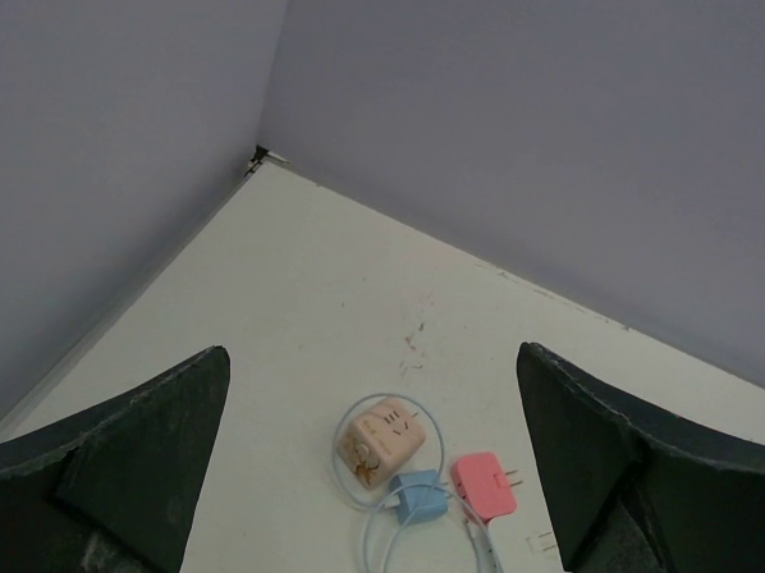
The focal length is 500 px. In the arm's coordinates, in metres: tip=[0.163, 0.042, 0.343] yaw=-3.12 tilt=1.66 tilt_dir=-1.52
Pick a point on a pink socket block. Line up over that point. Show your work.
Pink socket block: at (378, 441)
Going straight down, the gripper lands: below the picture
Offset right in the picture ≈ 0.097 m
Offset up in the picture ≈ 0.130 m
Picture right, in the arm's axes = (cos(yaw), sin(yaw)) = (cos(-3.12), sin(-3.12)) = (-1.000, -0.022)
Picture up, in the arm's axes = (-sin(yaw), cos(yaw)) = (0.022, -1.000)
Move = offset right × picture right + offset up × picture up = 0.097 × (-1.000, -0.022) + 0.130 × (0.022, -1.000) = (-0.094, -0.132) m
Target = tip + move = (0.163, 0.042) + (-0.094, -0.132) = (0.069, -0.090) m
Distance to move = √((-0.094)² + (-0.132)²) = 0.162 m
Lined up before moving (within 0.02 m)? 0.162 ≥ 0.02, so no
